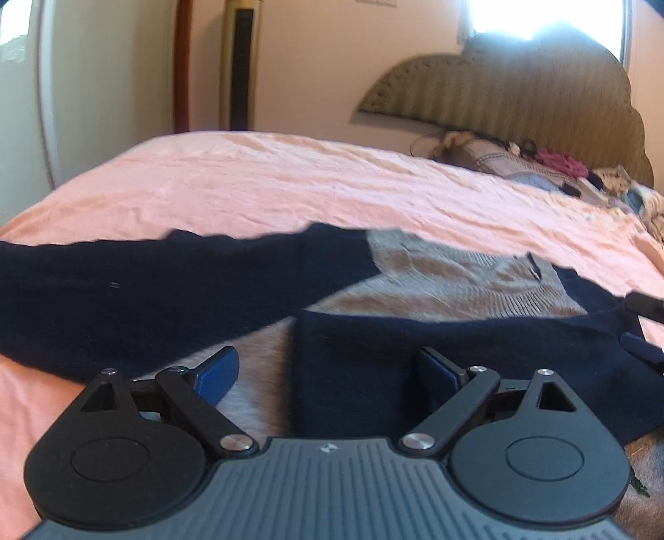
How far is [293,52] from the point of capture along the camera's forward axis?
977 mm

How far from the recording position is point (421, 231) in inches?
9.95

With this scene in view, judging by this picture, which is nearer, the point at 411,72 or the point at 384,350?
the point at 384,350

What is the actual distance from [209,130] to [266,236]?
1.201 m

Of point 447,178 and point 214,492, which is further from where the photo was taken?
point 447,178

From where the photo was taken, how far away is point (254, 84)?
916 mm

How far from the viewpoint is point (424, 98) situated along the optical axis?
1067 millimetres

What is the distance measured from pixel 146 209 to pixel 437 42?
1275 mm

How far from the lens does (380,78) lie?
1.039 meters

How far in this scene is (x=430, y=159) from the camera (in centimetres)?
114.9

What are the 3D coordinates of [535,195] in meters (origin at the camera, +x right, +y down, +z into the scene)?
(0.364, -0.140, 0.438)

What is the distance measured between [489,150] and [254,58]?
2.855ft

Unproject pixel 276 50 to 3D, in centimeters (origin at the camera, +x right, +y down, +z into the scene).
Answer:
(-20.3, -89.2, 97.1)

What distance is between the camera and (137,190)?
25.4 centimetres

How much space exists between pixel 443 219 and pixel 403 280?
0.383ft

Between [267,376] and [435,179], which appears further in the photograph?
[435,179]

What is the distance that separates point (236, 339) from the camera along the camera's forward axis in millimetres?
146

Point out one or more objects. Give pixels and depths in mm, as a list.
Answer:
- pink bed sheet [291, 183]: 298 mm
- padded headboard [519, 96]: 1002 mm
